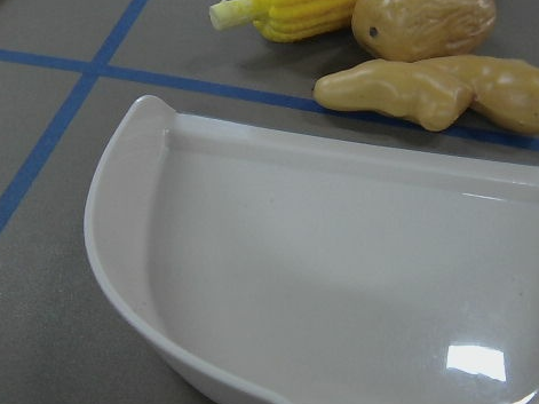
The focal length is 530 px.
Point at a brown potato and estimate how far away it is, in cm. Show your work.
Pixel: (428, 9)
Edge pixels: (352, 20), (494, 0)
Span in the image = sqrt((494 - 352)^2 + (20 - 0)^2) = 143 px
Real span ≈ 8.2 cm
Depth = focal length * real span / span in the image = 530 * 8.2 / 143 = 30.4 cm
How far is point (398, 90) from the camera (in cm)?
28.0
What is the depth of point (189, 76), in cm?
31.3
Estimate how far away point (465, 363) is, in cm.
21.6
